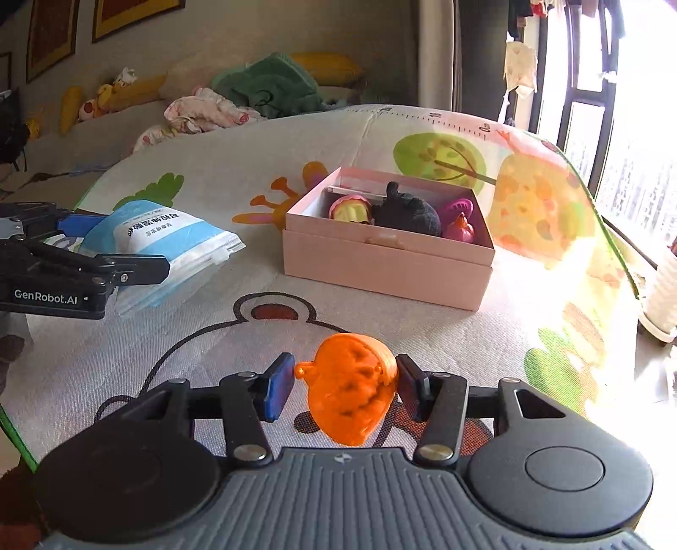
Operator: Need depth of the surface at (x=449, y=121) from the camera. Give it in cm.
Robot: Roughly 52.5 centimetres.
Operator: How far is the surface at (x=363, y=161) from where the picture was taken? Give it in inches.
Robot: I'd say 19.7 inches.
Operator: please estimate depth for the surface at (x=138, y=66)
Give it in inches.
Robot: About 40.4 inches from the camera.
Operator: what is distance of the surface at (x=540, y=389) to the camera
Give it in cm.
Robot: Estimated at 21.2 centimetres.
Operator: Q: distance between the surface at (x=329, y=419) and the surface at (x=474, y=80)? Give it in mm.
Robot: My estimate is 1114 millimetres.
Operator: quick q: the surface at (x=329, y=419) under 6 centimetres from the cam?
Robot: No
